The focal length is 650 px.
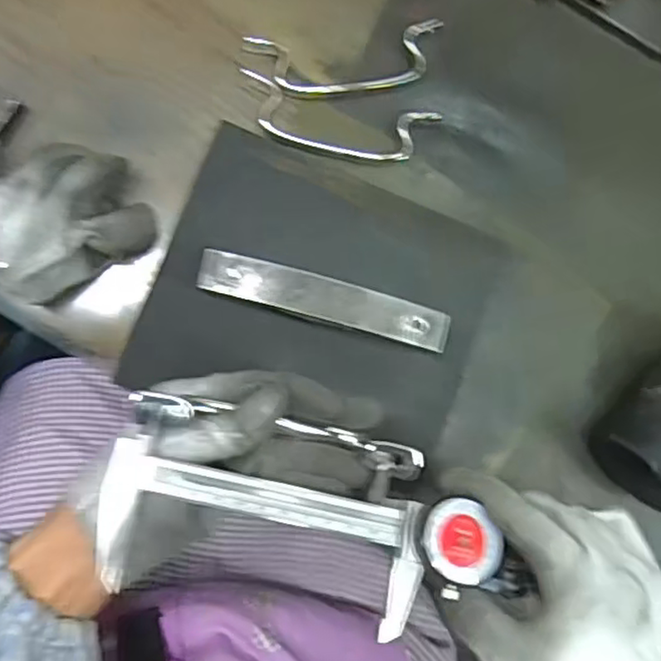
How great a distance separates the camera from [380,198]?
42.4 cm

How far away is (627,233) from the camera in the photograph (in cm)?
45.6

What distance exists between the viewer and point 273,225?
0.42m

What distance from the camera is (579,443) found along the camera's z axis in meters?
0.44

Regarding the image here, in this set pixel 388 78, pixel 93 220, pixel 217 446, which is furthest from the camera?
pixel 388 78

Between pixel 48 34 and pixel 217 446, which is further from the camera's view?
pixel 48 34

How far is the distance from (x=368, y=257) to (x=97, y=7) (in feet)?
0.78

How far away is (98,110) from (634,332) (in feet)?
1.28

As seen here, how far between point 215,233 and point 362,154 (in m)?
0.11

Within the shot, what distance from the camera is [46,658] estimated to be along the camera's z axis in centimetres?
28.1

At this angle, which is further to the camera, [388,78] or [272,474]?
[388,78]

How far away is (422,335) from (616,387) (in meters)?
0.15

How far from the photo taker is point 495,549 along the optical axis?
0.29 m

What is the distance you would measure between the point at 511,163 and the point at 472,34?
89mm

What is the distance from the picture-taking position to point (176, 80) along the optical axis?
421 millimetres

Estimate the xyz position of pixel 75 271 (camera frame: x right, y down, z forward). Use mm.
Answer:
(-148, -34, 376)

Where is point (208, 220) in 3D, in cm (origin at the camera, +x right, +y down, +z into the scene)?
(-7.8, -7.0, 41.1)

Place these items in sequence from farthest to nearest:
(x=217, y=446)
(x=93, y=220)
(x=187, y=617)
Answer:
(x=187, y=617) → (x=93, y=220) → (x=217, y=446)

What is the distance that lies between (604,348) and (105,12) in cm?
40.0

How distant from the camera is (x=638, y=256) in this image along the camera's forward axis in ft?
1.52

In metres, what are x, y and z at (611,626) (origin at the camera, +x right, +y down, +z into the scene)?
(0.109, 0.115, 0.251)

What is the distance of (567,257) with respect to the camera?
0.45 metres
